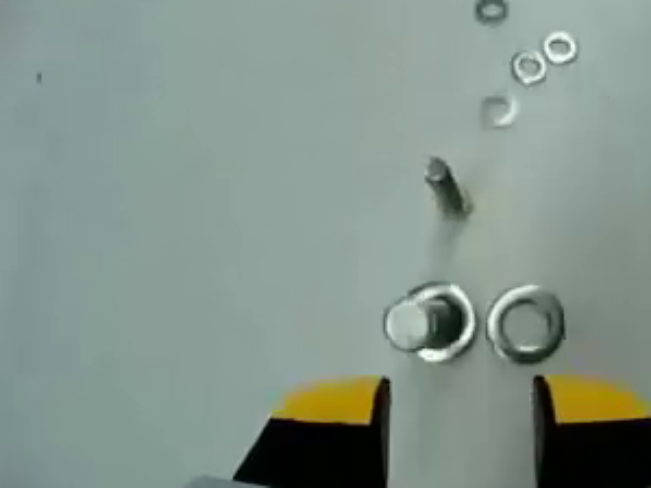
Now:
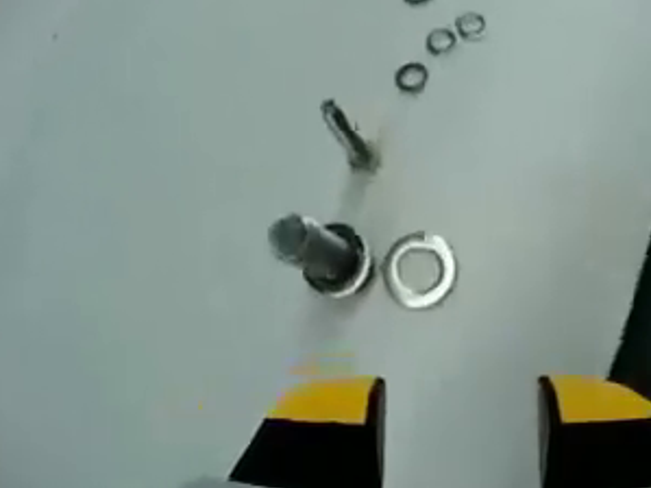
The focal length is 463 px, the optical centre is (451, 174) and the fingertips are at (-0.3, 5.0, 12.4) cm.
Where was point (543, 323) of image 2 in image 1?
out of view
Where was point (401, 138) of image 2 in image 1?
[493, 180]
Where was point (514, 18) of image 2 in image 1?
[605, 37]
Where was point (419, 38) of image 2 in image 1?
[500, 63]
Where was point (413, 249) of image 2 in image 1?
[517, 301]
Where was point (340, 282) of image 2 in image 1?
[445, 345]
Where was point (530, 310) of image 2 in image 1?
[639, 354]
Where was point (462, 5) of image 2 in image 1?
[545, 25]
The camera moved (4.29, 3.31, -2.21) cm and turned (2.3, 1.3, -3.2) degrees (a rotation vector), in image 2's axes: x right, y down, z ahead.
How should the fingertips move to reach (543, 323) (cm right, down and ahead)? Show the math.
In image 1: out of view, so can't triangulate
Estimated depth ≈ 21.3 cm
Right of the camera ≈ 4.4 cm
Down from the camera ≈ 7.2 cm
From the fingertips = (right, down, depth) - fingertips = (4.4, 7.2, 21.3) - (-0.3, 5.0, 12.4) = (4.7, 2.2, 8.9) cm
Would closing now pinch that exact spot? no
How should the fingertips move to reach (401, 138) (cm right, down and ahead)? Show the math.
In image 1: (493, 180)
Lens distortion: small
Corrected for the turn = (493, 180) rotated by (-2.3, -1.3, 3.2) degrees = (482, 201)
Disparity in x = 482 - 401 = 81 px
Pixels from centre = 482 - 451 = 31 px
Depth = (focal length * move right - pixels from centre * move ahead) / disparity = (463 * 4.29 - 31 * (-2.21)) / 81 = (1986.27 - (-68.51)) / 81 = 2054.78 / 81 = 25.4 cm
Right of the camera = (x - centre x) * depth / focal length = (401 - 451) * 25.4 / 463 = -2.7 cm
Down from the camera = (y - centre y) * depth / focal length = (138 - 174) * 25.4 / 463 = -2.0 cm
From the fingertips = (right, down, depth) - fingertips = (-2.7, -2.0, 25.4) - (-0.3, 5.0, 12.4) = (-2.4, -7.0, 13.0) cm
Would closing now pinch that exact spot? no
